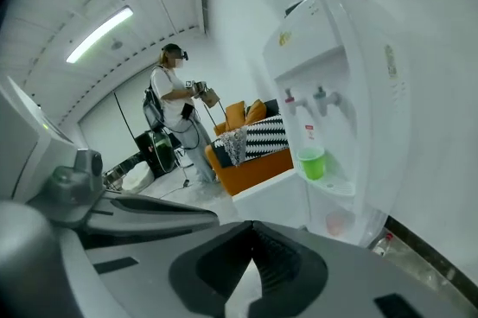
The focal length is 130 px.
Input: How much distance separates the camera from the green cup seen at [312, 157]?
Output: Roughly 33.1 centimeters
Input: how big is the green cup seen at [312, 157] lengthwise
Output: Roughly 8.7 centimeters
